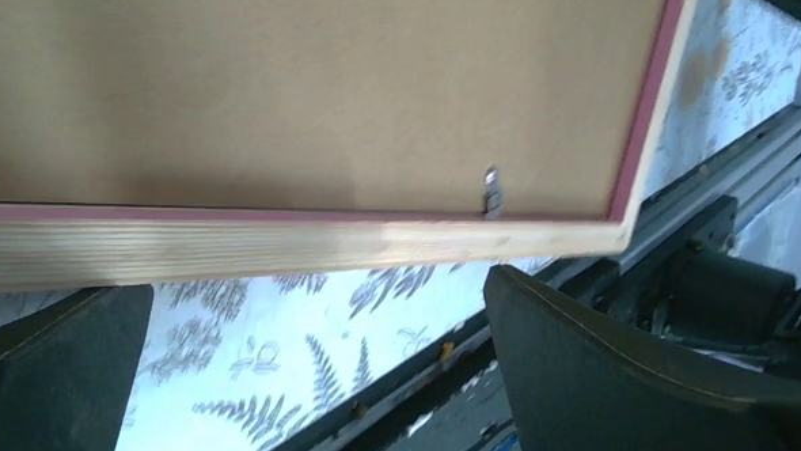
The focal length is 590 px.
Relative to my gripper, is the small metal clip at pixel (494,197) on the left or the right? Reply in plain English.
Relative to the gripper, the small metal clip at pixel (494,197) is on the right.
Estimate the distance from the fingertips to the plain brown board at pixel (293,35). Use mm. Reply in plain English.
The Euclidean distance from the gripper fingertips to the plain brown board is 65 millimetres.
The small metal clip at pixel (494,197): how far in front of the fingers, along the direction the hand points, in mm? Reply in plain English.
The along-axis distance from the fingertips to the small metal clip at pixel (494,197) works out to 73 millimetres.
